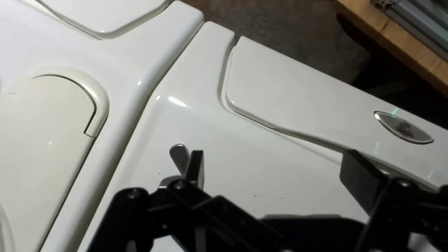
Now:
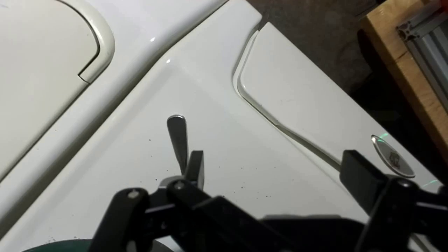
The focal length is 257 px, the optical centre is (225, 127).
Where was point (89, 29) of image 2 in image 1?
[83, 92]
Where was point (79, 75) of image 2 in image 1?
[85, 133]
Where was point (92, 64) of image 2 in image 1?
[93, 121]
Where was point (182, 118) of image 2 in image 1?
[183, 146]
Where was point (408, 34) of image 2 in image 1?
[384, 3]
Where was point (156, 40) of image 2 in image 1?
[143, 82]
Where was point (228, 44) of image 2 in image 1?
[209, 67]
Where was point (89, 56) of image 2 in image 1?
[88, 114]
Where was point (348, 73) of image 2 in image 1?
[351, 55]
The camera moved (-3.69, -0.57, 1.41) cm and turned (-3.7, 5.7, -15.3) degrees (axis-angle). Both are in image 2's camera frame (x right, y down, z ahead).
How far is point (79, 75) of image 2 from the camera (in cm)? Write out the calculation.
Same point in image 1: (85, 133)
Lens distortion: small
Without the rotation = (85, 133) rotated by (3.7, -5.7, 15.3) degrees = (55, 73)
Parallax in x = 55 - 79 = -24 px
Pixels from centre = 55 - 225 = -170 px
Depth = (focal length × move right - pixels from centre × move ahead) / parallax = (257 × (-3.69) - (-170) × 1.41) / (-24) = (-948.33 - (-239.7)) / (-24) = -708.63 / (-24) = 29.5 cm
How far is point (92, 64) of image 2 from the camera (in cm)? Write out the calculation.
Same point in image 1: (93, 121)
Lens distortion: small
Without the rotation = (93, 121) rotated by (3.7, -5.7, 15.3) degrees = (67, 63)
Parallax in x = 67 - 92 = -25 px
Pixels from centre = 67 - 225 = -158 px
Depth = (focal length × move right - pixels from centre × move ahead) / parallax = (257 × (-3.69) - (-158) × 1.41) / (-25) = (-948.33 - (-222.78)) / (-25) = -725.55 / (-25) = 29.0 cm
